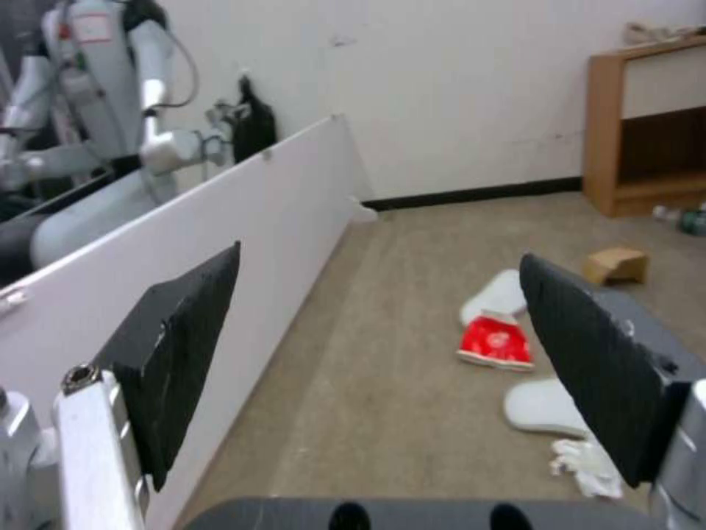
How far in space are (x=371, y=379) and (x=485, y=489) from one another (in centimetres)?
33.5

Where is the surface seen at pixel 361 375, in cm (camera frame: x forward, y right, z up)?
(90.4, 2.4, -21.4)

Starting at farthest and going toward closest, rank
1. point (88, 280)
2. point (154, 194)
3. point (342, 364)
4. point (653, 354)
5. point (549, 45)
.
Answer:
point (549, 45) > point (154, 194) > point (342, 364) > point (88, 280) > point (653, 354)

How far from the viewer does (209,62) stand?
6.243ft

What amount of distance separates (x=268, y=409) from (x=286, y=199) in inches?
19.66

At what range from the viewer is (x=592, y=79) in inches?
56.89

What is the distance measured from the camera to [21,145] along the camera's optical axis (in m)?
1.159

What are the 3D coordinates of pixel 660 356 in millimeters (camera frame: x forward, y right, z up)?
(86, 75, -17)

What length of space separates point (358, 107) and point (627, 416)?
178.8cm

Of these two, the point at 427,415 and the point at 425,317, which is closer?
the point at 427,415

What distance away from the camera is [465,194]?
1.745 meters

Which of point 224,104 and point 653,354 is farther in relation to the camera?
point 224,104

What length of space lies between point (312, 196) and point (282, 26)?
83.0 cm

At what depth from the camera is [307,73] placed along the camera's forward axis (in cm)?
179.6

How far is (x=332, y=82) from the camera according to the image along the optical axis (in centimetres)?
177.6

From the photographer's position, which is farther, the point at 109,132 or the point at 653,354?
the point at 109,132

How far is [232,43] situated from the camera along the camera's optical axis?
1.845 m

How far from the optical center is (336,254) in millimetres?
1523

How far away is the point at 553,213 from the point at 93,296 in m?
1.551

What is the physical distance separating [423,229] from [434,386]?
0.828 meters

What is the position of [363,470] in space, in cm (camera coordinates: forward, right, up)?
(68.6, 2.3, -30.1)

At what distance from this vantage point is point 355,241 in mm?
1607

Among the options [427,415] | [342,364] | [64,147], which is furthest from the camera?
[64,147]
